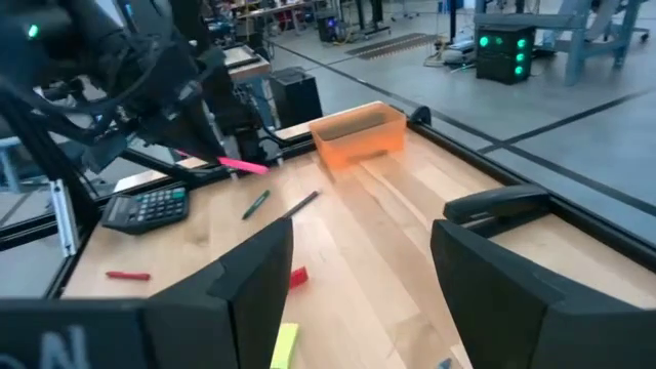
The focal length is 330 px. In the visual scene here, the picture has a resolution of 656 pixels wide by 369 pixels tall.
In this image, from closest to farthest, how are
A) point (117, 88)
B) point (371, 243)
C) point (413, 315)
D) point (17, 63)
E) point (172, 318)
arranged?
point (172, 318)
point (17, 63)
point (117, 88)
point (413, 315)
point (371, 243)

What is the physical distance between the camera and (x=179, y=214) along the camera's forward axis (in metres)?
0.619

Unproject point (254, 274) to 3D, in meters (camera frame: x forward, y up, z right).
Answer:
(0.074, -0.020, -0.016)

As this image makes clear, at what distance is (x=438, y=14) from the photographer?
594.2 cm

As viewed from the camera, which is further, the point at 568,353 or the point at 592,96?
the point at 592,96

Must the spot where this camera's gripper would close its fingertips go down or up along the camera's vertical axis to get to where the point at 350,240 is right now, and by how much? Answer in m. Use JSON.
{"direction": "down", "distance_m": 0.067}

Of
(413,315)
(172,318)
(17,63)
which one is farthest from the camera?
(413,315)

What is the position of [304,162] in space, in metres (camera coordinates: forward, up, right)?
(0.735, 0.044, -0.050)

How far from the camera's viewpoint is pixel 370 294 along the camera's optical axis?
405 mm

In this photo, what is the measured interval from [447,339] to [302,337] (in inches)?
6.09

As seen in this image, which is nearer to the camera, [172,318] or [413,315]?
[172,318]

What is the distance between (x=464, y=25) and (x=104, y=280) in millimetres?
5644

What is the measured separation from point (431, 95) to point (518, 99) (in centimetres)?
80.1

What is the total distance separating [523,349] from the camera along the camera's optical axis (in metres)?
0.063

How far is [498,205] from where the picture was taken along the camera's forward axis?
0.432 metres

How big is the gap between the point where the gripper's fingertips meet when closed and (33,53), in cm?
28.7

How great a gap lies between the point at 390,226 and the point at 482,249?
1.401ft

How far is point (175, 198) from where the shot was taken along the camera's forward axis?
0.665m

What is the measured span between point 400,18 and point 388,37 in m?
0.958

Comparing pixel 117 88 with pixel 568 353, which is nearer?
pixel 568 353

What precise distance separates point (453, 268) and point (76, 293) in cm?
61.2

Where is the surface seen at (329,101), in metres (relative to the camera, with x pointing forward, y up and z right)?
(3.673, 0.887, 0.023)

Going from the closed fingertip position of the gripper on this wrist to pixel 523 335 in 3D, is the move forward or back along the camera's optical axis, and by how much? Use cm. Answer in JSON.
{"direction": "back", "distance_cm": 4.6}

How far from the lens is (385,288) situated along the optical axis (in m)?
0.409

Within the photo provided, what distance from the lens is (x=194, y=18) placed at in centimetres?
52.5

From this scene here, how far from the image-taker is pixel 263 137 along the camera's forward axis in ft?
2.462

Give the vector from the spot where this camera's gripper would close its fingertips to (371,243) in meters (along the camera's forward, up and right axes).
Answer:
(0.371, -0.069, 0.053)
